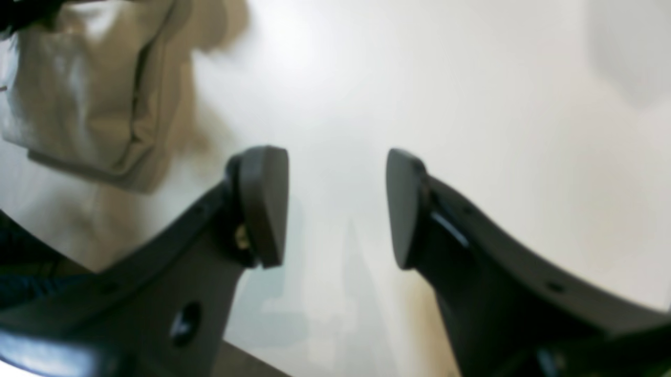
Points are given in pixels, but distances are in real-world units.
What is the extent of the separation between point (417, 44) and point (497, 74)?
4.9 cm

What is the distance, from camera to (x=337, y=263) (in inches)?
7.36

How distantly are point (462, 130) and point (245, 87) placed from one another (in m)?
0.150

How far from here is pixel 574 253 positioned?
0.149 metres

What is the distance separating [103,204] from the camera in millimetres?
247

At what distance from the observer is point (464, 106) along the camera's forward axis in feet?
0.545

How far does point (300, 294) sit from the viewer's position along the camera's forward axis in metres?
0.194

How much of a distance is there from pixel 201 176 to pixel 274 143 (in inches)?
2.59

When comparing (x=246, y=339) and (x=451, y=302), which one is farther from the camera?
(x=246, y=339)

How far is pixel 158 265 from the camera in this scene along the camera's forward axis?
0.060m

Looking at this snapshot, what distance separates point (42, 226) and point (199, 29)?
0.246 m

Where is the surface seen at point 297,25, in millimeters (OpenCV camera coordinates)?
(-27, -112, 196)

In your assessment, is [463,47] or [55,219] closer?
[463,47]

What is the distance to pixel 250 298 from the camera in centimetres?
20.5

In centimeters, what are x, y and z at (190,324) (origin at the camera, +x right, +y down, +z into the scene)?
(-3.5, 3.3, 6.9)

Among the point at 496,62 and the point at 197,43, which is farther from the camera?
the point at 197,43

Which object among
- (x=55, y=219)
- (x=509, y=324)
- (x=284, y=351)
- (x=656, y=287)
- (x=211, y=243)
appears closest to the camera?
(x=509, y=324)

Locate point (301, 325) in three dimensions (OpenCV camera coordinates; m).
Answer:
(-0.023, 0.092, 0.193)

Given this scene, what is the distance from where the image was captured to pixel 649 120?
14.1cm

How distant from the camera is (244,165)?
0.278 ft

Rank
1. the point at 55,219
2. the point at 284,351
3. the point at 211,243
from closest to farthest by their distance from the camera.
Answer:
the point at 211,243 → the point at 284,351 → the point at 55,219

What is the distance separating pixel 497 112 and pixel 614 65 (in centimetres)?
5.9

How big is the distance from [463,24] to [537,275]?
6.38 inches
